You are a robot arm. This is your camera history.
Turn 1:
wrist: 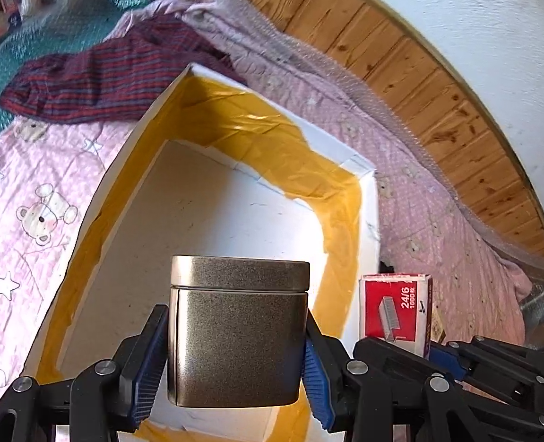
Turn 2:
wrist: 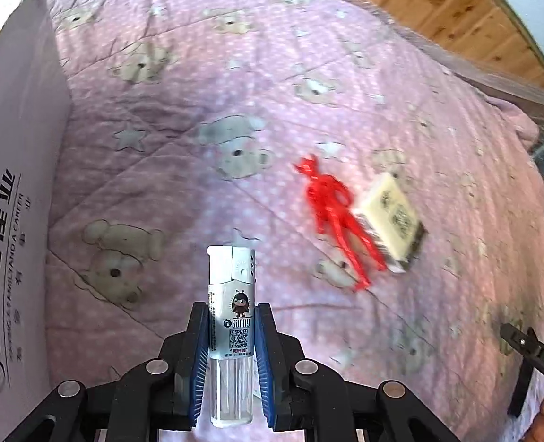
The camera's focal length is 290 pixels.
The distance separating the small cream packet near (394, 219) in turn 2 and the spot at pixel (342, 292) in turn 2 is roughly 3 inches.
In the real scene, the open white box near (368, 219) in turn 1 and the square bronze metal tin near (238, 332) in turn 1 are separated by 9 inches, point to point.
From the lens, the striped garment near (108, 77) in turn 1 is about 11 inches away.
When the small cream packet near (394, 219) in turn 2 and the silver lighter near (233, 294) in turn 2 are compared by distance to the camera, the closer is the silver lighter.
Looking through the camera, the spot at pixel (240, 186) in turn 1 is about 14 inches away.
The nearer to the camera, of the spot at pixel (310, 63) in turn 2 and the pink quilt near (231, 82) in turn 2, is the pink quilt near (231, 82) in turn 2.
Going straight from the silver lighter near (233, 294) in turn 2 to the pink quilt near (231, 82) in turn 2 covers 8 inches.
